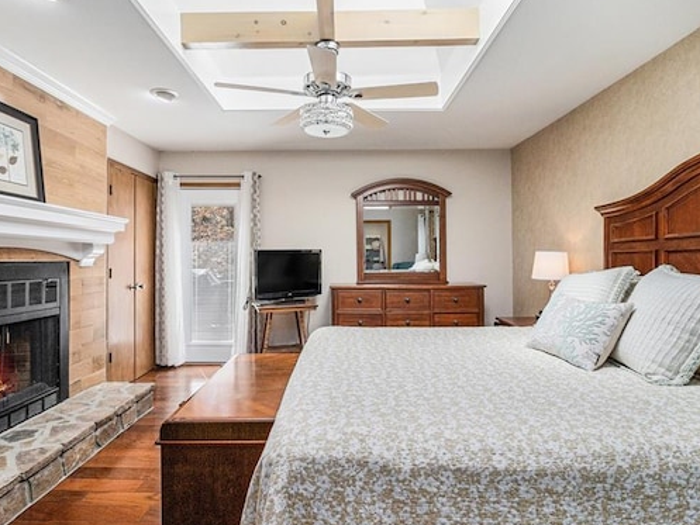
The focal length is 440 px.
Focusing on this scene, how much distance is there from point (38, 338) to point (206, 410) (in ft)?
6.49

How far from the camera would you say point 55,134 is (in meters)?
2.99

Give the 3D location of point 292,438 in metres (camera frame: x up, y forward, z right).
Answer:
(-0.47, 1.17, -0.16)

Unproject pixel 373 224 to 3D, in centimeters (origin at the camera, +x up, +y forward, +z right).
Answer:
(43, 502, 26)

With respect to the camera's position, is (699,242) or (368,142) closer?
(699,242)

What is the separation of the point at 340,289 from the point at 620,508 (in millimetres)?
3539

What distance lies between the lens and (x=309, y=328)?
5.03 m

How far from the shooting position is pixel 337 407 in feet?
4.47

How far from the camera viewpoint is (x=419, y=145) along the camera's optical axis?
4.83 m

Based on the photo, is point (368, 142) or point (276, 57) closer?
point (276, 57)

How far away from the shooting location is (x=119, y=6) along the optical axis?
2033 millimetres

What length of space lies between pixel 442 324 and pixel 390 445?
3539 millimetres

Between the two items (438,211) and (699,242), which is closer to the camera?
(699,242)

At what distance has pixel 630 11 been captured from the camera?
2.25 metres

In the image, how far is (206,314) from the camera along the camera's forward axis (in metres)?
5.07

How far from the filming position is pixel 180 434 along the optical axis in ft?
5.28

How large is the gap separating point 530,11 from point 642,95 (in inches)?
46.3

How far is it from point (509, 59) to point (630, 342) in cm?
179

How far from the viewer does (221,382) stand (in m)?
2.15

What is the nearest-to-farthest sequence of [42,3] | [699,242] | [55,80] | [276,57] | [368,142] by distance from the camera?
[42,3] < [699,242] < [55,80] < [276,57] < [368,142]

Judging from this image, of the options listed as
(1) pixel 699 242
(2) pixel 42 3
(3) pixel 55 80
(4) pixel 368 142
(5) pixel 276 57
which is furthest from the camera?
(4) pixel 368 142

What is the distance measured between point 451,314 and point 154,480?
10.3 feet

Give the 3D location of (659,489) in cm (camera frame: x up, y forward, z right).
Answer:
(-57, 115, 78)
